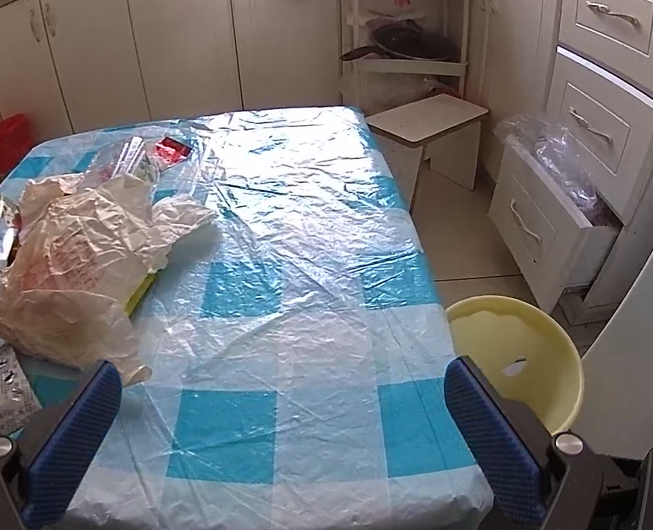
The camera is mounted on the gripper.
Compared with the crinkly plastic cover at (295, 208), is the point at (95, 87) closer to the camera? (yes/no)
No.
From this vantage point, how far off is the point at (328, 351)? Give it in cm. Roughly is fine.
27 centimeters.
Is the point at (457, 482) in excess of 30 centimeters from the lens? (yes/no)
No.
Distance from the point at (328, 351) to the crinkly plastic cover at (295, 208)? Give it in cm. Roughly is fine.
18 centimeters.
